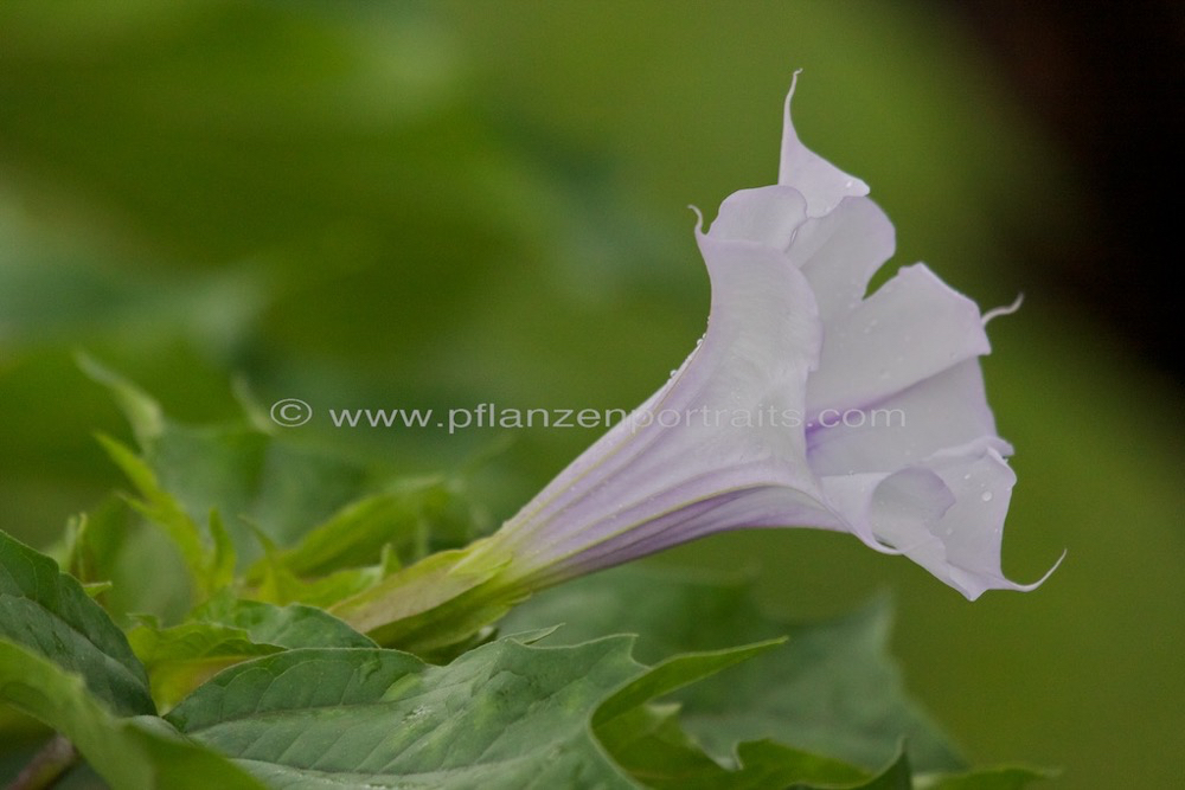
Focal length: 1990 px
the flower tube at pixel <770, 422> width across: 5.6 cm
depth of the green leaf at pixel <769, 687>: 29.4 cm
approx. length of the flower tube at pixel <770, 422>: 8.4 cm
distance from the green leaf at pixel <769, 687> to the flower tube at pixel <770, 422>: 8.0 cm
